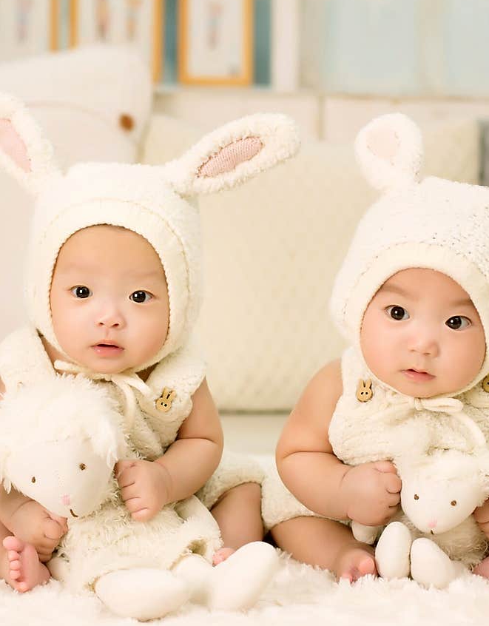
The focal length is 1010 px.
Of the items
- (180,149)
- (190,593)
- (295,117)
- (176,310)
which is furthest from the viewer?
(295,117)

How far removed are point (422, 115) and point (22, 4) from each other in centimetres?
114

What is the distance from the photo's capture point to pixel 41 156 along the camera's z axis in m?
1.20

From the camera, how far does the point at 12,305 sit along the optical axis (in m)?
1.75

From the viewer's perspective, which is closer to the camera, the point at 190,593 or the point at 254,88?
the point at 190,593

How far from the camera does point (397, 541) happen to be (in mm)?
1046

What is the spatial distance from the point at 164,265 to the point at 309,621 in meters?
0.42

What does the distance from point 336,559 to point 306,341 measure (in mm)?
696

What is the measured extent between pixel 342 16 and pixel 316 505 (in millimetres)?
1846

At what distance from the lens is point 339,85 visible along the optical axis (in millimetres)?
2696

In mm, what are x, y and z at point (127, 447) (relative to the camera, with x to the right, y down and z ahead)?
(-126, 145, 1095)

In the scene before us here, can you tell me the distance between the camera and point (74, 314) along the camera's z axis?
3.62ft

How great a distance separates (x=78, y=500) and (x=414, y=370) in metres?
0.38

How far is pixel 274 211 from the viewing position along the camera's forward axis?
1809mm

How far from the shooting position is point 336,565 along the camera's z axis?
1.10 m

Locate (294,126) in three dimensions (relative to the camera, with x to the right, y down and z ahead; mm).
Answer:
(57, -212, 1142)

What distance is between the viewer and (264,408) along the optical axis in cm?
179

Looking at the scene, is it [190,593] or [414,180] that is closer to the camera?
[190,593]

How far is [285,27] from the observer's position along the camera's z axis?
269 centimetres

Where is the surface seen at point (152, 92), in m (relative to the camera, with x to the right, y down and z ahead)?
(-0.18, -0.44, 2.00)

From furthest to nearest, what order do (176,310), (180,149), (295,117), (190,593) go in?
1. (295,117)
2. (180,149)
3. (176,310)
4. (190,593)

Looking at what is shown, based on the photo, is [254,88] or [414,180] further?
[254,88]

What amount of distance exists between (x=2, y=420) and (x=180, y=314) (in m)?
0.23
